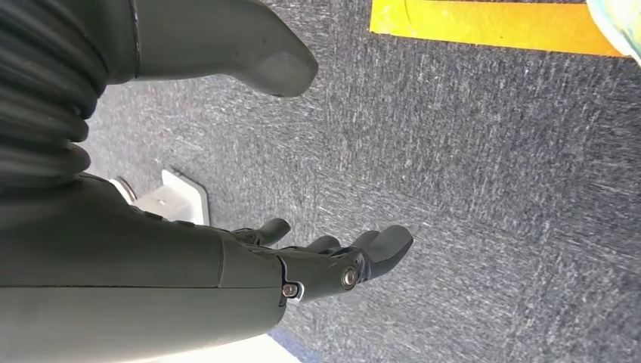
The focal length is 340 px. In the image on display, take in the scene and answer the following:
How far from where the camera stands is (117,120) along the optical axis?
1037 millimetres

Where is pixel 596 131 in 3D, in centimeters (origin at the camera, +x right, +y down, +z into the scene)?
(33.8, -5.9, 41.2)

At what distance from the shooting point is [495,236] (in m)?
0.512

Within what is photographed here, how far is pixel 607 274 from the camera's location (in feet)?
1.471

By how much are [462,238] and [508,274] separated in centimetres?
8.4

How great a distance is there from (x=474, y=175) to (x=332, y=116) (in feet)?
0.844

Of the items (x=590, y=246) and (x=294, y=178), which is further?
(x=294, y=178)

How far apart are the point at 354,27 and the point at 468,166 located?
0.282 m

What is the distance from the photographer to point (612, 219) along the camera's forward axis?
428 mm

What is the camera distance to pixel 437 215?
1.811ft

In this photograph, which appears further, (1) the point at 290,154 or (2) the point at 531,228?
(1) the point at 290,154

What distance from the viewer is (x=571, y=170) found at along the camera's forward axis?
17.21 inches

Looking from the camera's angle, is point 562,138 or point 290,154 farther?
point 290,154

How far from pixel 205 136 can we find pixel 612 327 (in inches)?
32.51

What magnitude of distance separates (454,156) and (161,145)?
2.542ft

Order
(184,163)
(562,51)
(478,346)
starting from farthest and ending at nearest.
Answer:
(184,163) → (478,346) → (562,51)

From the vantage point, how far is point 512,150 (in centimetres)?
46.8

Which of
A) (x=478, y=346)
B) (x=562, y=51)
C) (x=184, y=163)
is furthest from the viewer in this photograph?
(x=184, y=163)

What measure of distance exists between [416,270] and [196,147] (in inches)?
23.34

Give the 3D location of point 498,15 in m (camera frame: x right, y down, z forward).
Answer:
(0.229, -0.213, 0.434)

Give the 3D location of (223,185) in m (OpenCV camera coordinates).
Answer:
(-0.240, 0.014, 0.831)

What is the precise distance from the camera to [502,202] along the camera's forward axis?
493mm

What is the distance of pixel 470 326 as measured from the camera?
573mm
